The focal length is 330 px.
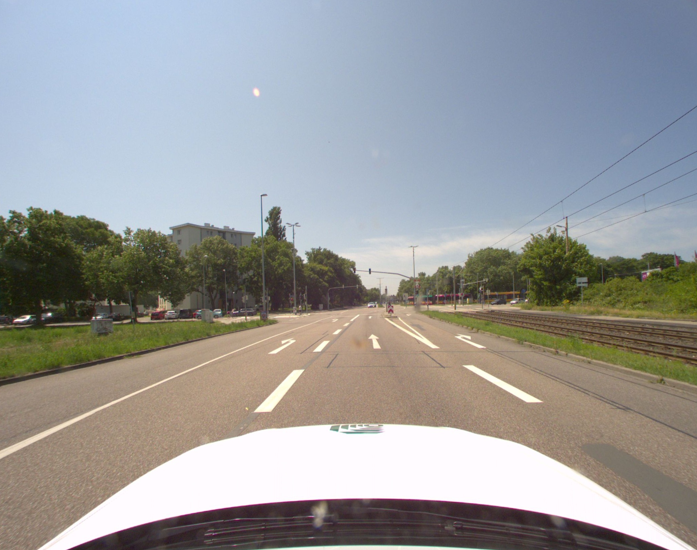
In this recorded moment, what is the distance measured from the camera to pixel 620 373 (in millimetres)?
6670

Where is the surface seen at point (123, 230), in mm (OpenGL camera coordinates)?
(-26980, 5214, -40118)

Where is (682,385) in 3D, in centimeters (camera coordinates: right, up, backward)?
(574, -188, -541)

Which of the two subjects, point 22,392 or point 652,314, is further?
point 652,314

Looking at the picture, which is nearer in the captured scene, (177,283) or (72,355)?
(72,355)

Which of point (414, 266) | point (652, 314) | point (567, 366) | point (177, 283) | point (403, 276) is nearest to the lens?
point (567, 366)

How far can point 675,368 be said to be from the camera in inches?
254

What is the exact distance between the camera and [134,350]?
495 inches

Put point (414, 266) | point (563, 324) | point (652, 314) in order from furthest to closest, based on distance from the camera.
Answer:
point (414, 266), point (652, 314), point (563, 324)

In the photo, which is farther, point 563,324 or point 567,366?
point 563,324

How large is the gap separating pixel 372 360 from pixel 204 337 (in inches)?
491

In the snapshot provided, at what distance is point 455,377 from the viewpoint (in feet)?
21.1

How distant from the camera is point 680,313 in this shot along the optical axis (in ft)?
74.0

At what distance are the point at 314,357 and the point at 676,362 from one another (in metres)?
8.60

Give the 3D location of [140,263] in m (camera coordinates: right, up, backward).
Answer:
(-22.74, 1.20, -36.24)

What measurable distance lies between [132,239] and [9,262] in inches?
450

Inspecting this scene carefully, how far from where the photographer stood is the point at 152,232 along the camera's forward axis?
40.4 m

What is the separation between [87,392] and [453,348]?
966 centimetres

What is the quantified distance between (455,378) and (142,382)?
22.0 ft

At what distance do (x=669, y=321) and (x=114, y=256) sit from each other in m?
50.2

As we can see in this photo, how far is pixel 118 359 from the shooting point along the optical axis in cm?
1135

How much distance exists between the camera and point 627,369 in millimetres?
6666

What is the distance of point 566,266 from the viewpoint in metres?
38.5
